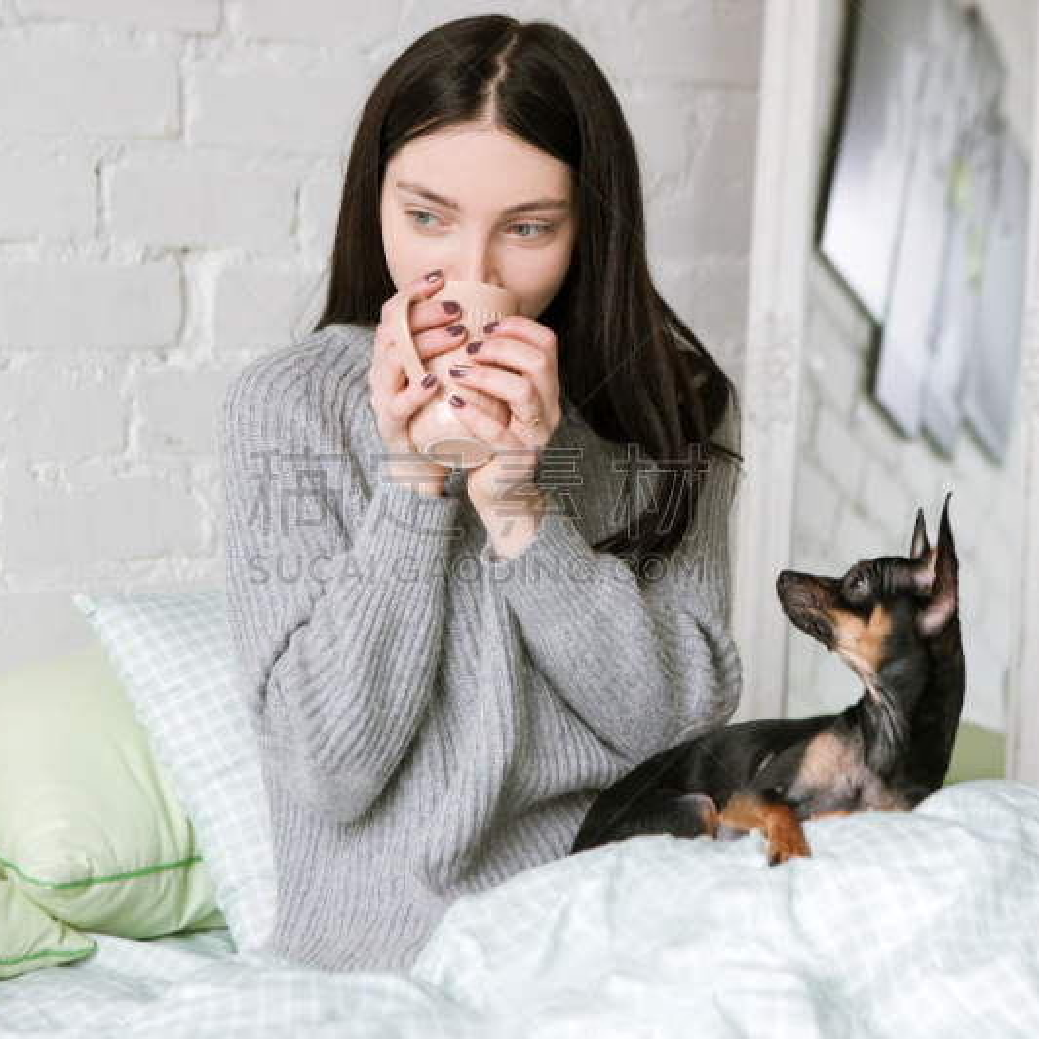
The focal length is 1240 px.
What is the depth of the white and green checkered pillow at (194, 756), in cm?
124.5
